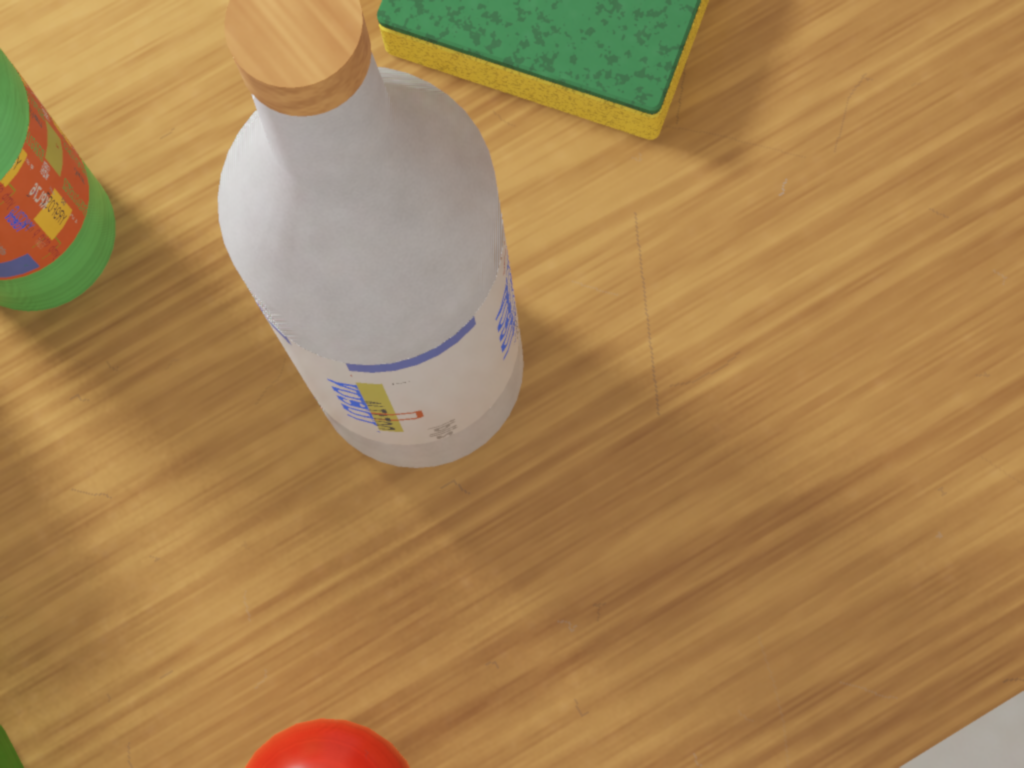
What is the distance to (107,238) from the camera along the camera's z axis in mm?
731

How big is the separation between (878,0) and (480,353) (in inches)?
9.55

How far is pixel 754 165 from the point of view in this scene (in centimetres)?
73.7

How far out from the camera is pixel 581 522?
2.324 ft

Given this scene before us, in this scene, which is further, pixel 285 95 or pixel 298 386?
pixel 298 386

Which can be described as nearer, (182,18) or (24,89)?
(24,89)

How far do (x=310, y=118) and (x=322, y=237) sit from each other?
6.1 centimetres

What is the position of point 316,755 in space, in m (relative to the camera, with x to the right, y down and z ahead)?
(-0.062, 0.119, 0.640)

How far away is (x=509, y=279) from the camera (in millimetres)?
615

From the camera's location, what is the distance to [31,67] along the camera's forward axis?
75.9 centimetres

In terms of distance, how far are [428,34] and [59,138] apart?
0.138 meters

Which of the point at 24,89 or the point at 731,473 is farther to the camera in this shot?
the point at 731,473

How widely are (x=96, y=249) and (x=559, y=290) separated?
168 mm

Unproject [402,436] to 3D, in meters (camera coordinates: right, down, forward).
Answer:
(-0.036, 0.017, 0.664)

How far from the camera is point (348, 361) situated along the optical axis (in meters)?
0.568

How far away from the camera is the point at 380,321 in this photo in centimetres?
53.3

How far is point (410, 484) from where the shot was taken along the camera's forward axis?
714 mm

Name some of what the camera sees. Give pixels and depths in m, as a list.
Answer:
- bottle (370, 235): 0.506 m
